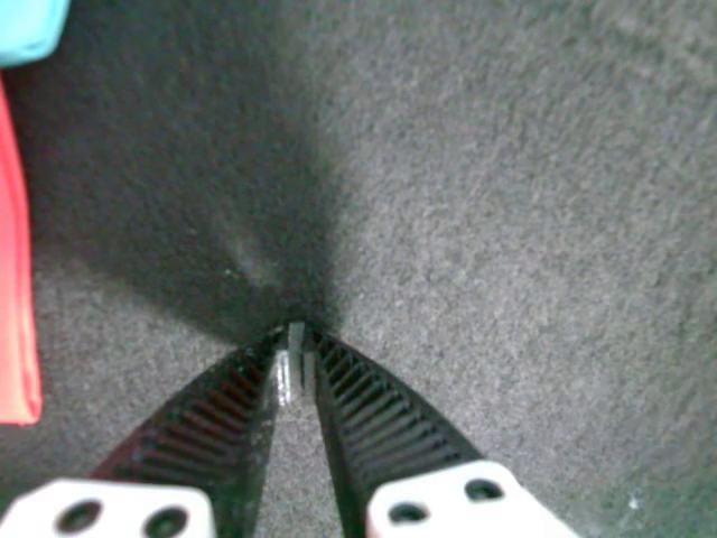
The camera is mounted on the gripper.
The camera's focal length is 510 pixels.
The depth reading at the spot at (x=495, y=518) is 0.072m.
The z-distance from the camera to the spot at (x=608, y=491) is 0.164m.
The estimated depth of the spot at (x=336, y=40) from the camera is 0.121m.
